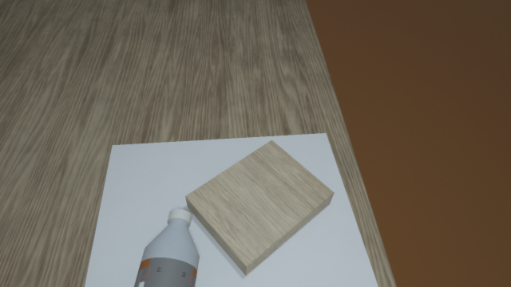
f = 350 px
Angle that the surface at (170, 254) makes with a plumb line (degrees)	80
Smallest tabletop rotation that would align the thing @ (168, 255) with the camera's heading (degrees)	0
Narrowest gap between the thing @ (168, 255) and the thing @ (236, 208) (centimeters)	1.1
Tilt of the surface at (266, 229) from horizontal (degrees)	0
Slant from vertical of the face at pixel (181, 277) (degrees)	50
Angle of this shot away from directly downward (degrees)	41
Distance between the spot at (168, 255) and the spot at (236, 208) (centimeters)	11.6
